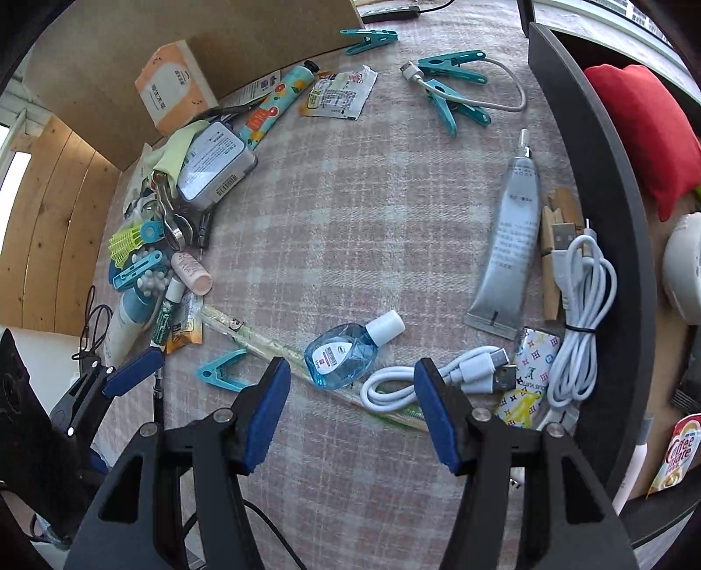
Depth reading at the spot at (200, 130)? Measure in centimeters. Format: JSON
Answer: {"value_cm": 19.8}
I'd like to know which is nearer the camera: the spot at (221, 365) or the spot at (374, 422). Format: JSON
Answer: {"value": "spot at (374, 422)"}
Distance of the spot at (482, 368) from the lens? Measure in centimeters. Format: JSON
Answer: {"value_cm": 11.2}
